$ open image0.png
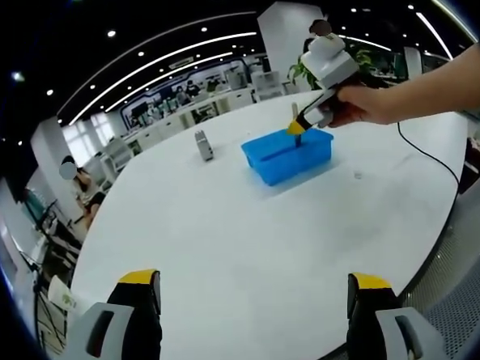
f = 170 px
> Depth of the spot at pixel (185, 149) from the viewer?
The spot at pixel (185, 149) has a depth from the camera of 67 cm.
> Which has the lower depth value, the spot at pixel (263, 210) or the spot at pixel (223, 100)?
Depth-wise, of the spot at pixel (263, 210) and the spot at pixel (223, 100), the nearer is the spot at pixel (263, 210).
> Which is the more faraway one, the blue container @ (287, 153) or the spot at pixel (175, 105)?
In this photo, of the blue container @ (287, 153) and the spot at pixel (175, 105), the more distant one is the spot at pixel (175, 105).
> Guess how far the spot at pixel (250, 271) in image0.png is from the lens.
The spot at pixel (250, 271) in image0.png lies at roughly 19 cm from the camera.
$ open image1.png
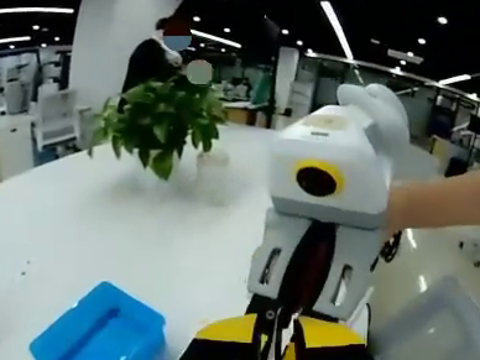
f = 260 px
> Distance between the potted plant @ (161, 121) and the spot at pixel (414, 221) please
distance from the potted plant @ (161, 121) to the spot at pixel (414, 221) is roughly 54 cm
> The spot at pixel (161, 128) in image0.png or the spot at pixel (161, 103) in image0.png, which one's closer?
Of the spot at pixel (161, 128) in image0.png and the spot at pixel (161, 103) in image0.png, the one nearer the lens is the spot at pixel (161, 128) in image0.png.
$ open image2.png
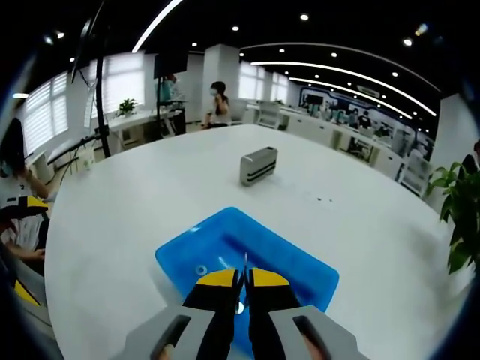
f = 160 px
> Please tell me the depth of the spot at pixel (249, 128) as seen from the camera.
Seen from the camera, the spot at pixel (249, 128) lies at a depth of 90 cm.
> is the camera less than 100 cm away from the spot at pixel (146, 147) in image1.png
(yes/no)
yes
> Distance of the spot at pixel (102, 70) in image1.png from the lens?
The distance between the lens and the spot at pixel (102, 70) in image1.png is 262 cm.
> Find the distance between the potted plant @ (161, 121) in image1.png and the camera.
The scene depth at the potted plant @ (161, 121) in image1.png is 58 cm.
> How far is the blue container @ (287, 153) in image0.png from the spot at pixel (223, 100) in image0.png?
From the blue container @ (287, 153) in image0.png to the spot at pixel (223, 100) in image0.png it is 279 cm.
